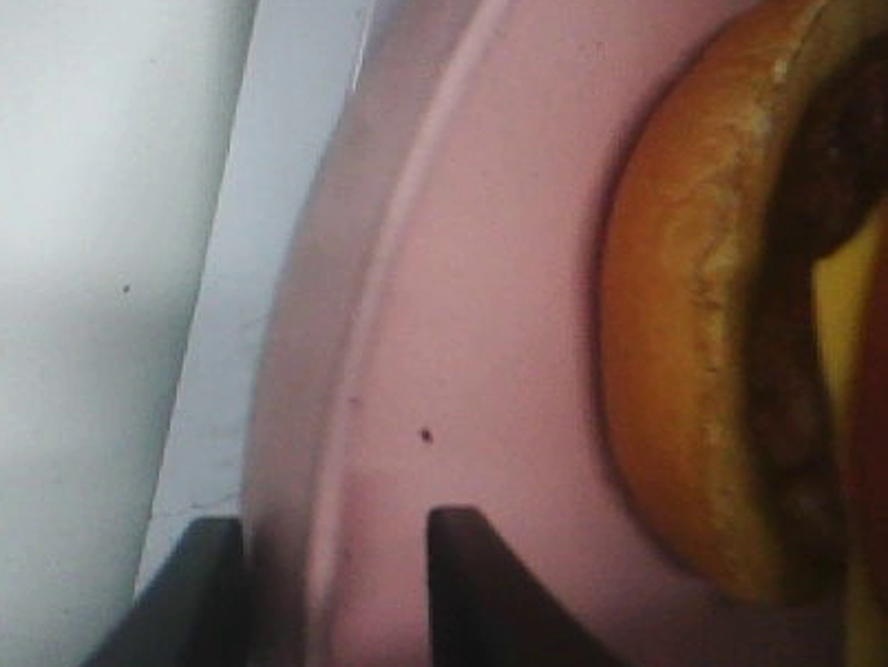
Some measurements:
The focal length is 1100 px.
How far forward, along the gripper's axis, is the burger at pixel (769,277) from the tips of the jaws in metres?
Answer:
0.058
Quick one: lateral offset from the jaws to the burger at pixel (769,277) in metres? Use signs: + is right.
Answer:
0.069
Homework: in the wrist camera image, how far above or below the gripper axis is the burger at pixel (769,277) in metres? Use signs: + is up.
Answer:
0.015
